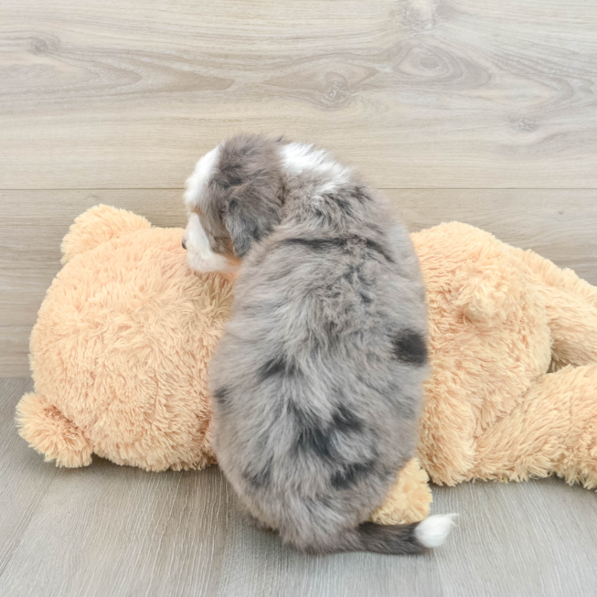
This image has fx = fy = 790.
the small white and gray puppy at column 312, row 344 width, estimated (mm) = 145
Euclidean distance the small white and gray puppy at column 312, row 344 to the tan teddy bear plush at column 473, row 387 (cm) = 16.6
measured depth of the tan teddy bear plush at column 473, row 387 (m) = 0.619
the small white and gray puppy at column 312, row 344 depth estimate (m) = 0.515
